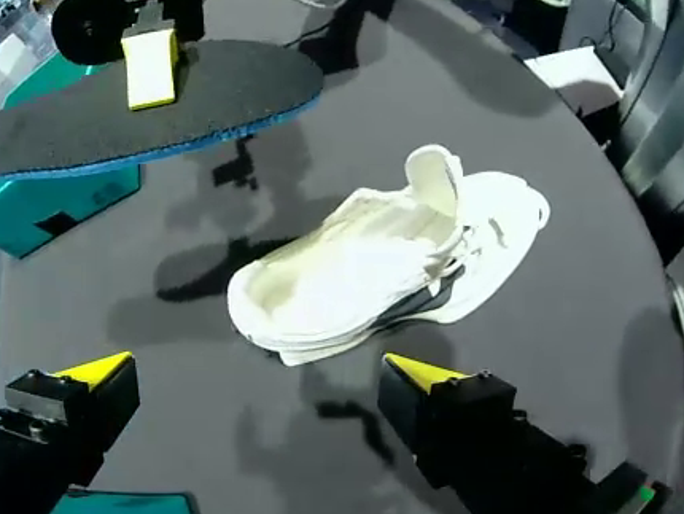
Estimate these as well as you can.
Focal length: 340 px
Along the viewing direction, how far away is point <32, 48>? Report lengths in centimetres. 244.8 cm.
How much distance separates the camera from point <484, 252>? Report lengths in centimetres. 26.0 cm.
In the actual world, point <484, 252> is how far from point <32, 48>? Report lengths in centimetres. 558.4 cm.
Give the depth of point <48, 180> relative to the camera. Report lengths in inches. 11.7 in.
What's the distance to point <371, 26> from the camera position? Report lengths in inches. 18.3 in.
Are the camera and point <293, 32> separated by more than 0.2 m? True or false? True.
